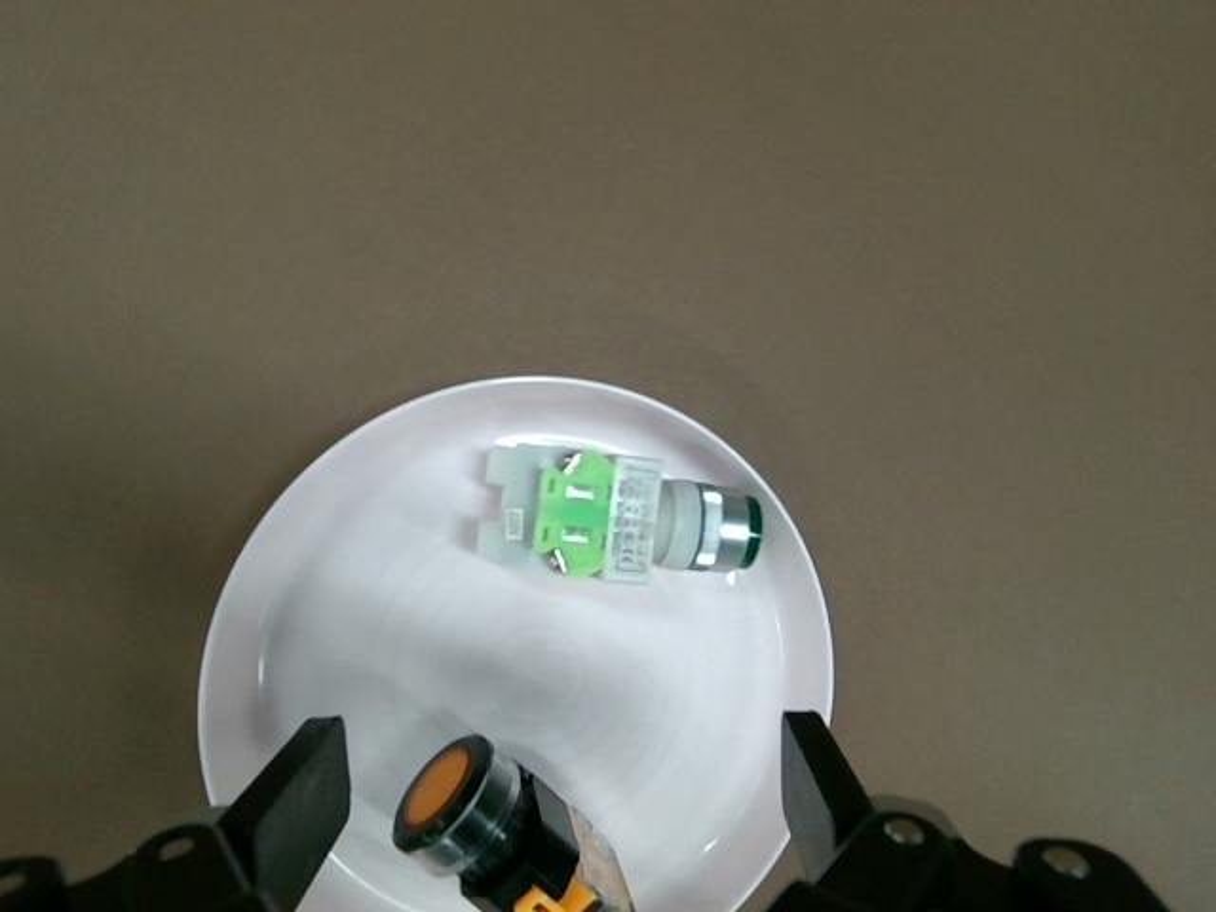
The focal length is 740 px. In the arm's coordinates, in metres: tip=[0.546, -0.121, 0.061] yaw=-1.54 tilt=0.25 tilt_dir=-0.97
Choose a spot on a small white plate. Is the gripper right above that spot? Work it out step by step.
Small white plate: at (639, 698)
Where the gripper would land: (530, 655)
Gap right in the image: about 0.035 m
Gap up in the image: about -0.016 m
Image right, in the arm's axes = (cos(yaw), sin(yaw)) = (cos(-1.54), sin(-1.54)) = (0.031, -1.000)
Image up, in the arm's axes = (-sin(yaw), cos(yaw)) = (1.000, 0.031)
Move = gap right * image right + gap up * image up = 0.035 * (0.031, -1.000) + (-0.016) * (1.000, 0.031) = (-0.015, -0.035) m
New position = tip + move = (0.546, -0.121) + (-0.015, -0.035) = (0.531, -0.156) m
Length of the move = sqrt((-0.015)^2 + (-0.035)^2) = 0.038 m
Lined up (within 0.02 m)? 0.038 >= 0.02, so no
